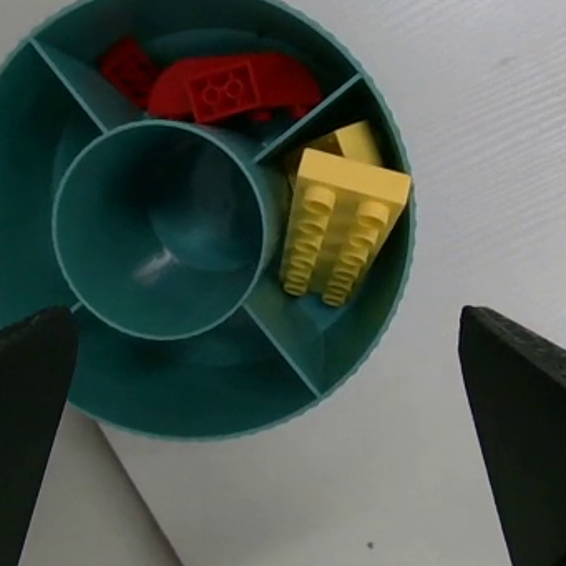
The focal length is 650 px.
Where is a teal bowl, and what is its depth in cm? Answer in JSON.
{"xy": [121, 216], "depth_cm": 24.7}
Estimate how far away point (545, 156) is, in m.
0.289
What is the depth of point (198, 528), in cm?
33.3
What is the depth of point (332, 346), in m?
0.246
